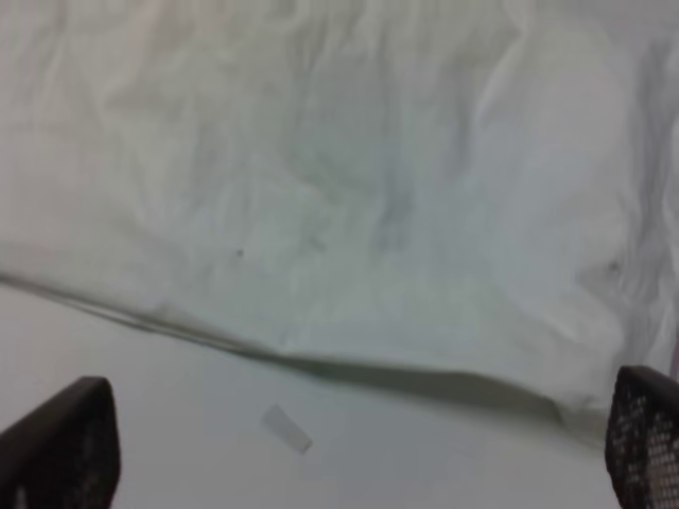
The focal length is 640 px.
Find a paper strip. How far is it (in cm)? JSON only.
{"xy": [286, 428], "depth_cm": 35.9}
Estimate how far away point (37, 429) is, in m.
0.096
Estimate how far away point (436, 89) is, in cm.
40.2
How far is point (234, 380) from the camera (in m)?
0.368
